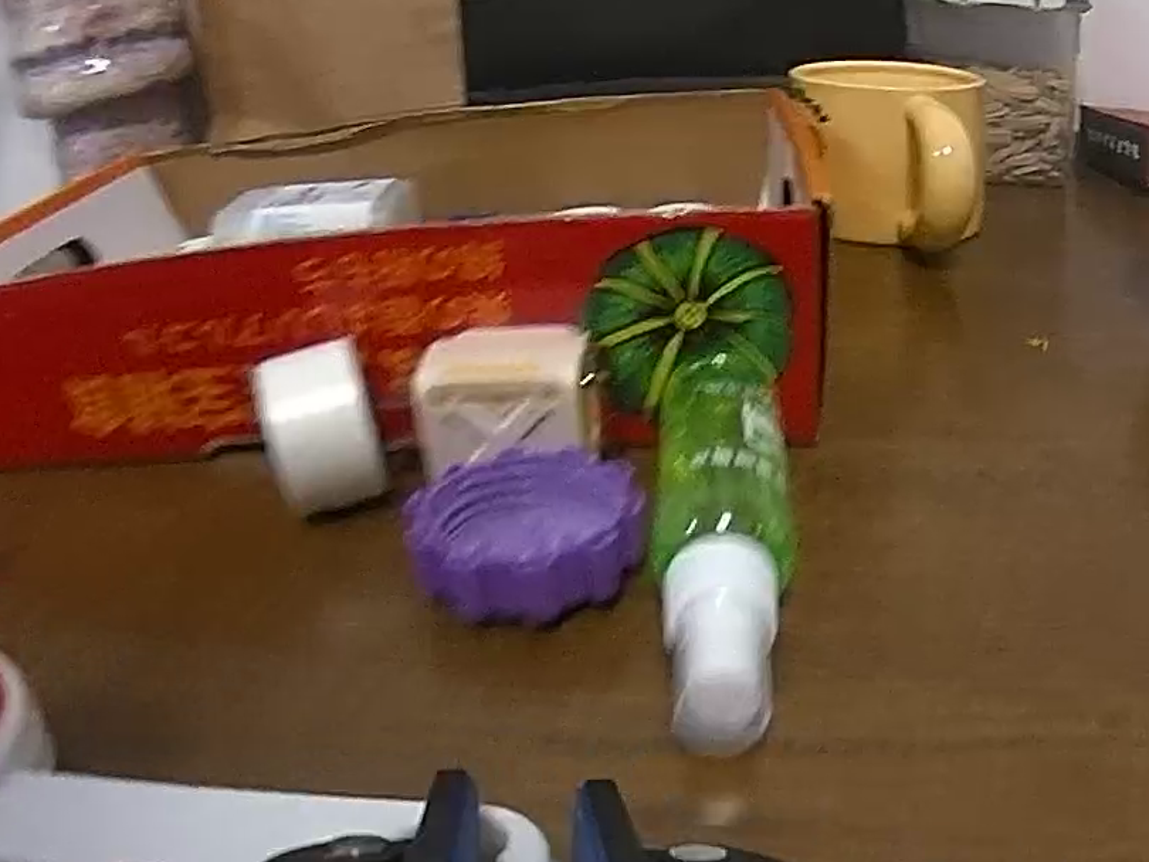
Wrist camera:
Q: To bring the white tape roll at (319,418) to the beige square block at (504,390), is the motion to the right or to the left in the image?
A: Right.
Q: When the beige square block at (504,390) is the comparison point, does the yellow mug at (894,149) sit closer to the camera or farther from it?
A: Farther.
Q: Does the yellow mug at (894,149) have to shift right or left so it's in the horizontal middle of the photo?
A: Left.
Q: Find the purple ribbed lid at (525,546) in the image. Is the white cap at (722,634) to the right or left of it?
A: Right.
